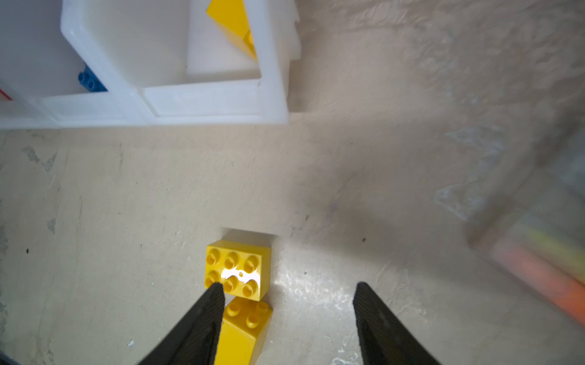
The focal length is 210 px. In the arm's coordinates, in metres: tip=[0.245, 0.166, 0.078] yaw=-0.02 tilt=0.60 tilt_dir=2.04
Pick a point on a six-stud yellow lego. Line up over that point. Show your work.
Six-stud yellow lego: pixel (236, 268)
Spot straight below the gripper: (314, 254)
Offset right in the image ≈ -0.055 m
Offset up in the image ≈ -0.009 m
Image right, in the arm's axes = (cos(yaw), sin(yaw)) = (cos(-0.02), sin(-0.02)) = (1.000, -0.020)
Image up, in the arm's axes = (-sin(yaw), cos(yaw)) = (0.020, 1.000)
Move = offset right × image right + offset up × image up = -0.055 × (1.000, -0.020) + (-0.009) × (0.020, 1.000) = (-0.055, -0.008) m
Goal = tip + move = (0.245, 0.166) + (-0.055, -0.008) = (0.190, 0.158) m
Distance to move = √((-0.055)² + (-0.008)²) = 0.056 m
Lined up already (within 0.02 m)? 0.056 ≥ 0.02, so no
